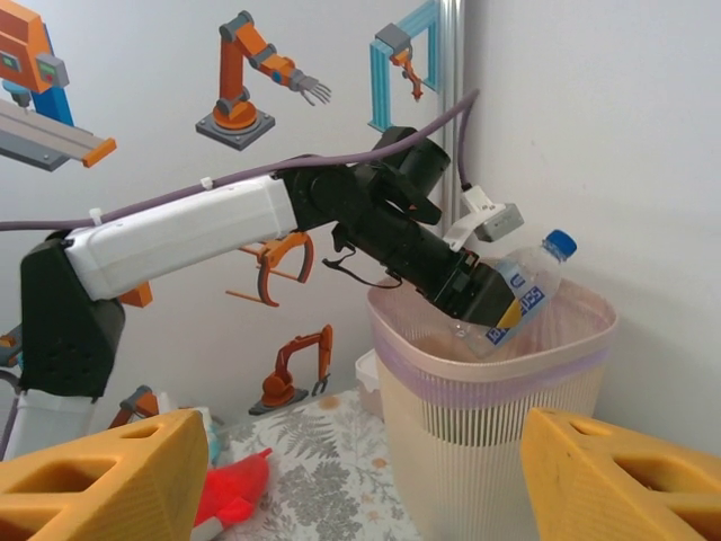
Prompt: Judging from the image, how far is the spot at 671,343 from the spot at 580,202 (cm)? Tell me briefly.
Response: Close to 24.5 centimetres.

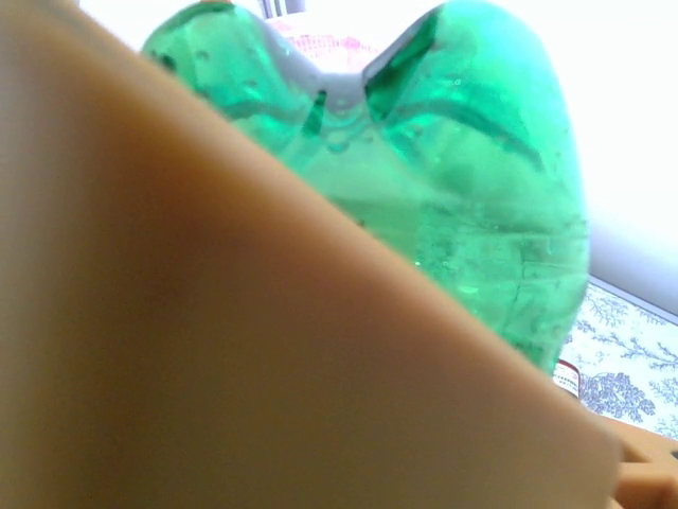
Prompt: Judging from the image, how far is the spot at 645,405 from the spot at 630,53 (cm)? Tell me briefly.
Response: Close to 34.6 centimetres.

